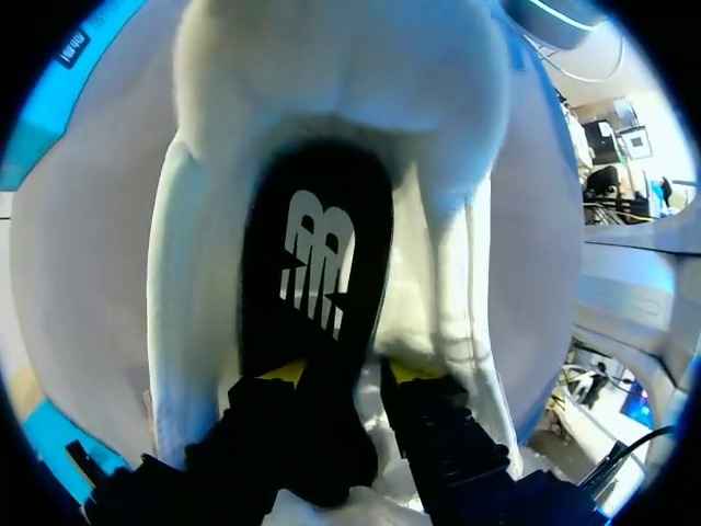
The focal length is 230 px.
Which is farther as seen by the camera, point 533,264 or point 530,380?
point 530,380

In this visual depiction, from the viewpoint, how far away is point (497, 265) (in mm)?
153

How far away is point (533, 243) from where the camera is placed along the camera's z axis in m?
0.160

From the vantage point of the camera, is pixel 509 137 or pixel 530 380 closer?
pixel 509 137

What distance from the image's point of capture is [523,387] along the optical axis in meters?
0.184

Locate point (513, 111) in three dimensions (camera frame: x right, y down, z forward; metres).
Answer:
(0.161, -0.154, 0.143)

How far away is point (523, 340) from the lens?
0.171 metres

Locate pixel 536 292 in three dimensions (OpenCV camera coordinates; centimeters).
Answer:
(17.9, 2.3, 16.7)

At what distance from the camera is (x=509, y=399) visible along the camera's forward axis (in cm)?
18.2

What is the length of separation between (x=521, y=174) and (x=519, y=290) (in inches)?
4.07

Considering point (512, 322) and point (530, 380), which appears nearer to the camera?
point (512, 322)

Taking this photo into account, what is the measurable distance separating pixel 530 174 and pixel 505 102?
0.075 meters

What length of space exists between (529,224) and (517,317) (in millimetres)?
84

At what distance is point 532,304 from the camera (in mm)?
168

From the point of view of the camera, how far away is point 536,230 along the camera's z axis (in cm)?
15.9

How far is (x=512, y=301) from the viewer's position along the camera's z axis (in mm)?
161

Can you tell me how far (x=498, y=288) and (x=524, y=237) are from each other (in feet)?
0.176
